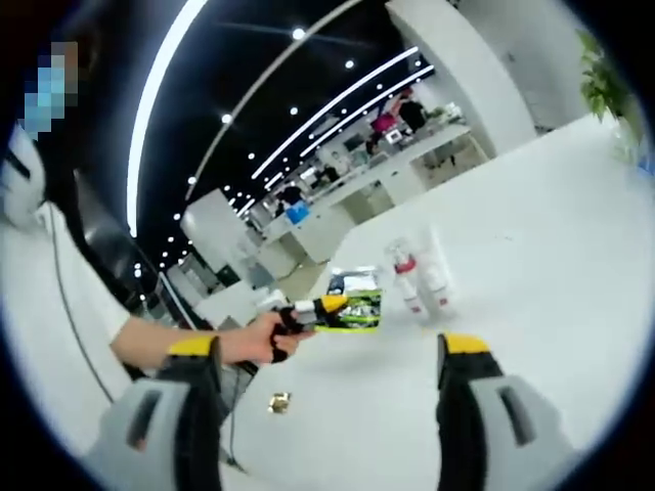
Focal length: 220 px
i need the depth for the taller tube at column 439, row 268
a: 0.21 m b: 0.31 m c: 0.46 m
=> b: 0.31 m
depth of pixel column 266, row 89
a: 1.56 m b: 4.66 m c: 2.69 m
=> c: 2.69 m
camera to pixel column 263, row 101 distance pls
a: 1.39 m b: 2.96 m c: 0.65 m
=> b: 2.96 m
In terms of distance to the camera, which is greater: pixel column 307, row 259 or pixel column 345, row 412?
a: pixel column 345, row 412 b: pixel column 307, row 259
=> b: pixel column 307, row 259
